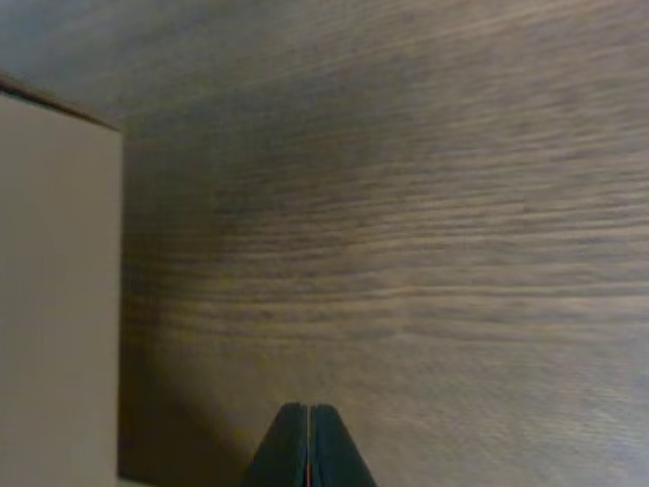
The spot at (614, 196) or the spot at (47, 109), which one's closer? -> spot at (47, 109)
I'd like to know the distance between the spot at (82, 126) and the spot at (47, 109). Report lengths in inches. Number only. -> 0.3
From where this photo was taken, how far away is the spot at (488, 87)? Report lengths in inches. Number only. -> 7.1
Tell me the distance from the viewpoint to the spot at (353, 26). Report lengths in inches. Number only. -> 7.9
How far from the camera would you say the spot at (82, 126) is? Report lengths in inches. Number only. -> 4.7
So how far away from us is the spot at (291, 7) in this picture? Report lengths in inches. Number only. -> 8.4
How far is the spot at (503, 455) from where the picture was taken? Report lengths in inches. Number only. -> 7.0
